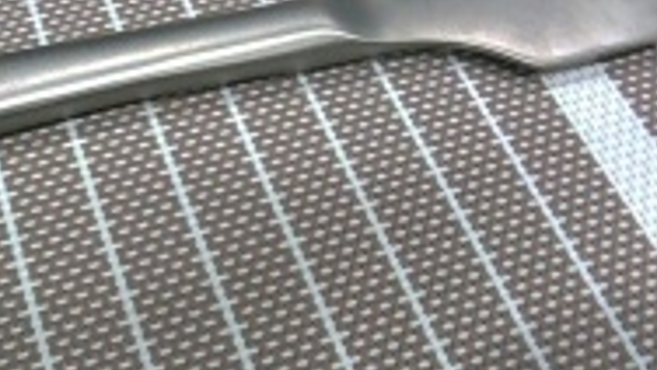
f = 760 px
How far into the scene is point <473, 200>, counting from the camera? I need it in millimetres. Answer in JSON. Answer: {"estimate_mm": 120}
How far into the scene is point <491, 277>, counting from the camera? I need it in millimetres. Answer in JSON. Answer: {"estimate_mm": 113}
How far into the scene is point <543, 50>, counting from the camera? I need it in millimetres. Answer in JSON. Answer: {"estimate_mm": 134}
